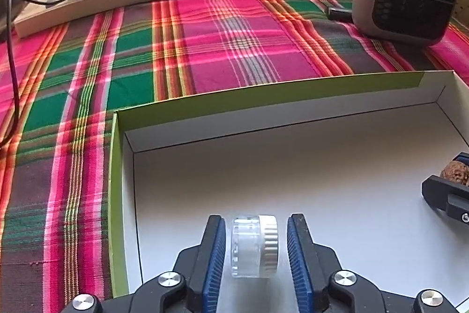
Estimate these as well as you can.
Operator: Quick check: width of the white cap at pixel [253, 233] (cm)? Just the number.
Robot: 1.8
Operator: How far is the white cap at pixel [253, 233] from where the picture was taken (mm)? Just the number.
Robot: 110
